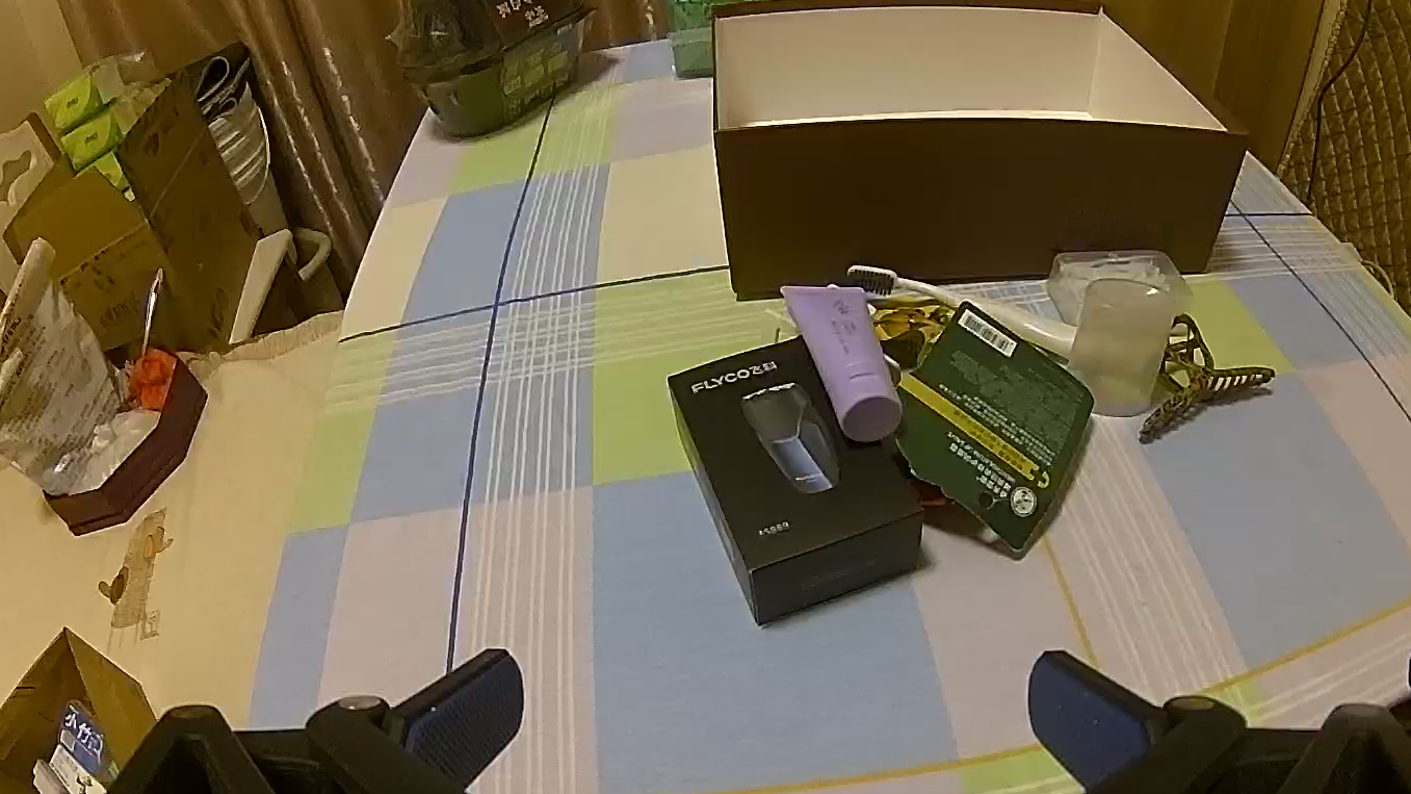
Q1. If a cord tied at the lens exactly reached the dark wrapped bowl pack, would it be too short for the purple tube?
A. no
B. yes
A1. A.

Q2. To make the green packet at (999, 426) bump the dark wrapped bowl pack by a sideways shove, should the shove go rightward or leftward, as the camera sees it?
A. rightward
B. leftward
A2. B.

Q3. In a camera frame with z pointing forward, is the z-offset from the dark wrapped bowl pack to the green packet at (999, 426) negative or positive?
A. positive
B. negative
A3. B.

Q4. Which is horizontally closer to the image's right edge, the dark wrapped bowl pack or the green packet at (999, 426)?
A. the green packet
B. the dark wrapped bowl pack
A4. A.

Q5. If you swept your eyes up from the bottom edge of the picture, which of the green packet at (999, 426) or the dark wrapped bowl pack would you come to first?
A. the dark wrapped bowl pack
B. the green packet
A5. B.

